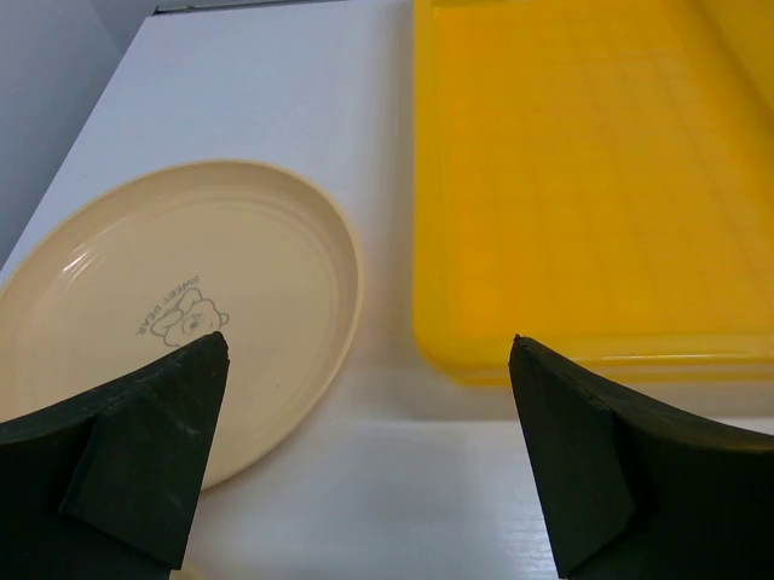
> Which side of the image is free of the bright yellow low-walled plastic bin at x=595, y=133, right or left?
left
> Turning the image 90 degrees counterclockwise, in which half would the bright yellow low-walled plastic bin at x=595, y=133 land, top or bottom?
top
